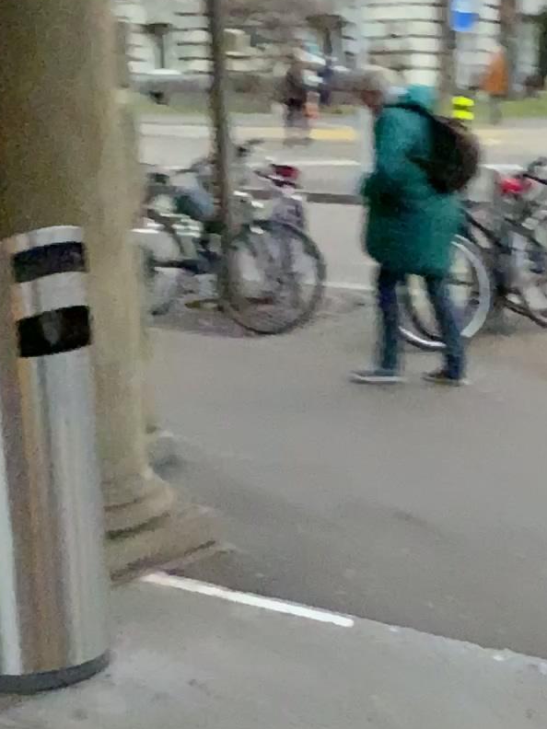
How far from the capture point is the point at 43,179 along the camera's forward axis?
3.98m

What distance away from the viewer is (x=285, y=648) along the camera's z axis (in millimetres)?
3530

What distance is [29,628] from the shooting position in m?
3.39

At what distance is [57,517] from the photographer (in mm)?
3377
